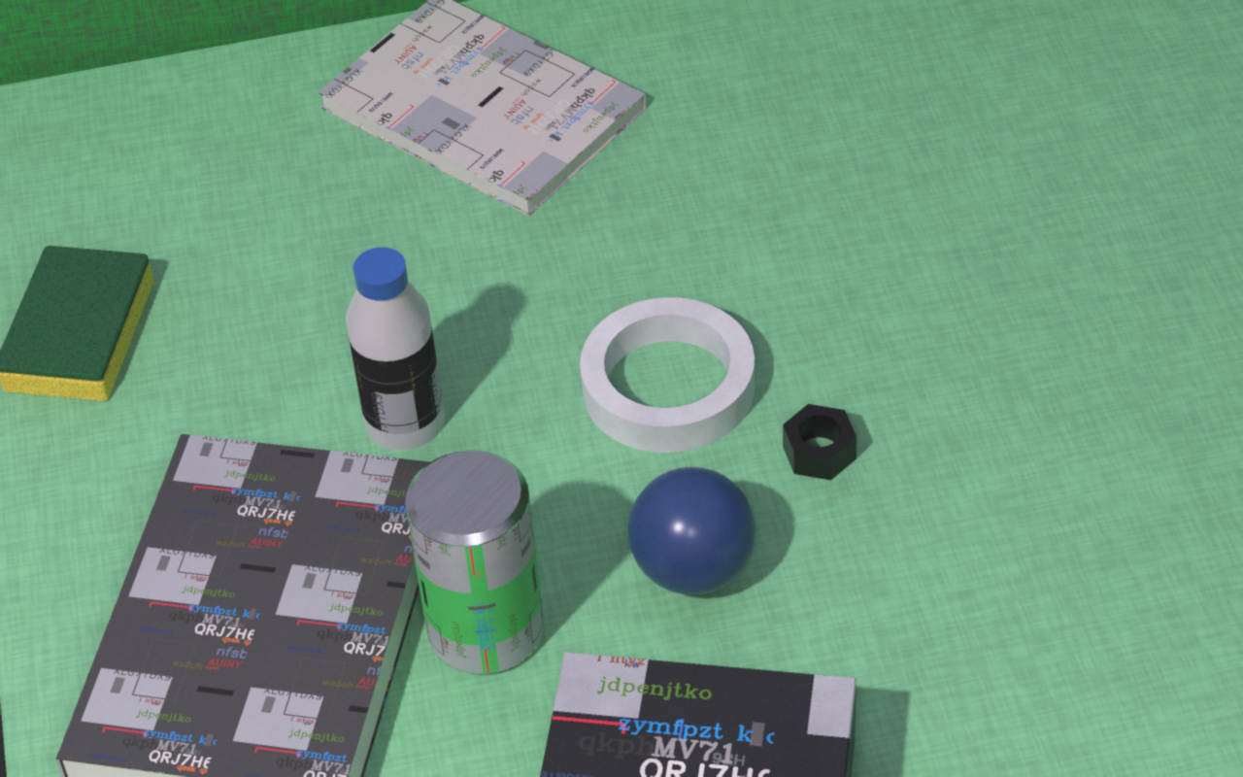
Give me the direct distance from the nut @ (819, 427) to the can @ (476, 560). Roughly 0.27 metres
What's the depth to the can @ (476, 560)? Roughly 1.46 metres
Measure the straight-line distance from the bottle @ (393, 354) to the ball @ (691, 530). Roughly 0.21 metres
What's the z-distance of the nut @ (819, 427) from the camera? Roughly 1.64 metres
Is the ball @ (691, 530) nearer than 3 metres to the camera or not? Yes
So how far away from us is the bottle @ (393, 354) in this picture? Roughly 1.59 metres
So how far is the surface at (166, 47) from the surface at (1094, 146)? Roughly 0.68 metres
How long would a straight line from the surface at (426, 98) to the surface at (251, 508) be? Roughly 0.37 metres
